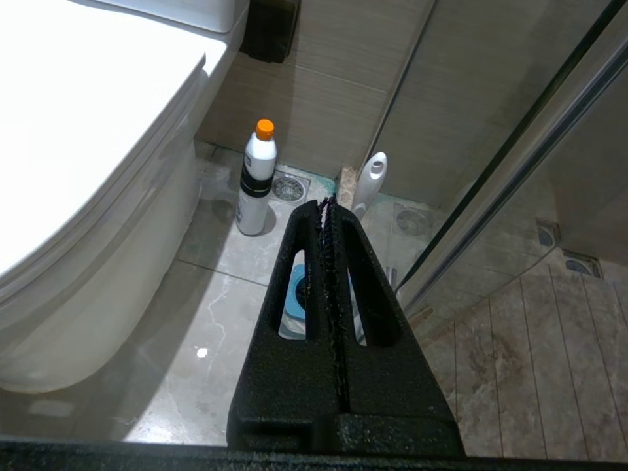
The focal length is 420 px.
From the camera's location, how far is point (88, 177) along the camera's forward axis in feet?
1.21

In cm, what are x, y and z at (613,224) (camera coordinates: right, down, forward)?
(72.6, -2.8, 107.4)

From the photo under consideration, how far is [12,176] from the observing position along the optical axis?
35.0 cm

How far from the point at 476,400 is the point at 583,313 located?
1.386 ft

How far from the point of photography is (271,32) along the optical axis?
2.610 feet

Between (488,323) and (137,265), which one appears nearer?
(137,265)

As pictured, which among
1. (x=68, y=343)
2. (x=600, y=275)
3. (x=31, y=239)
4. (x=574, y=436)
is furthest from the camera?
(x=600, y=275)

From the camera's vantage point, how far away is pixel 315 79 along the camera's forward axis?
89.6 cm

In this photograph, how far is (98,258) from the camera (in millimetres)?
434

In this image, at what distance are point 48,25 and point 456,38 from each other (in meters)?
0.57

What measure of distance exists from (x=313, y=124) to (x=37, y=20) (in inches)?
23.81

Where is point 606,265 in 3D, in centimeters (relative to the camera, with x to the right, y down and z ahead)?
(77.1, 8.0, 116.6)

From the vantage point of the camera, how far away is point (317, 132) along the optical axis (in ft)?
3.29

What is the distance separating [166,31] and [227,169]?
1.691 feet

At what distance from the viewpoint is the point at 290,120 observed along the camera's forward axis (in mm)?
988

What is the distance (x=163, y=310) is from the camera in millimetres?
778

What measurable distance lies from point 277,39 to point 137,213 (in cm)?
49.4

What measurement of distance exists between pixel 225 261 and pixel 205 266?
4.3cm

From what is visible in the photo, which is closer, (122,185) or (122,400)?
(122,185)

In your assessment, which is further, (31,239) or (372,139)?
(372,139)

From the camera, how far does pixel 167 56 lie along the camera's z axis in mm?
503

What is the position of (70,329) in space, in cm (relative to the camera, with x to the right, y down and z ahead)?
(-34.0, 13.1, 55.8)

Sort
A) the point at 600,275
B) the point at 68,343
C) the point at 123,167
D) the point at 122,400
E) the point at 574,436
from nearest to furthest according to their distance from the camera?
the point at 123,167
the point at 68,343
the point at 122,400
the point at 574,436
the point at 600,275
